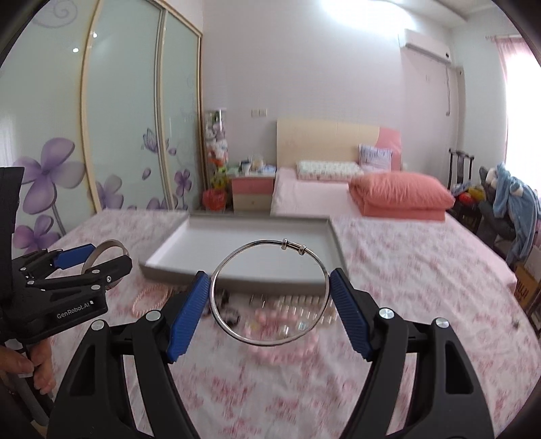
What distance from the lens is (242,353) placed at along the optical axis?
196mm

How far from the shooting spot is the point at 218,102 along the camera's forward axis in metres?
2.06

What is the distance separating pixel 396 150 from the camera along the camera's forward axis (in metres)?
2.02

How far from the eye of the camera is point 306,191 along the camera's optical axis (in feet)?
5.28

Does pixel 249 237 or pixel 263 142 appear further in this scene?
pixel 263 142

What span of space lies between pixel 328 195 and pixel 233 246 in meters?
1.26

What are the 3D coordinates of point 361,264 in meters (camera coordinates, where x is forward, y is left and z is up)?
(0.333, -0.160, -0.080)

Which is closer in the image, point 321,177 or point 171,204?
point 171,204

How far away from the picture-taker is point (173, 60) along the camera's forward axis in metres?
1.34

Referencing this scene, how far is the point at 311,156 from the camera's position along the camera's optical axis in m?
2.17

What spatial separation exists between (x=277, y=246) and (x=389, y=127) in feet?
7.90

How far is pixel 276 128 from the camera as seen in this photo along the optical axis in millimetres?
2152

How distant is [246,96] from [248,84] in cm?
15.3

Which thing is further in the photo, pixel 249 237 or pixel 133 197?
pixel 133 197

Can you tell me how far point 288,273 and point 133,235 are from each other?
0.38 meters

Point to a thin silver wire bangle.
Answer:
(269, 290)

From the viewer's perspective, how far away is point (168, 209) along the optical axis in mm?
1684

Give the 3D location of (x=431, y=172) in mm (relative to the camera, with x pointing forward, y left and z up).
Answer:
(2138, -2180, 633)
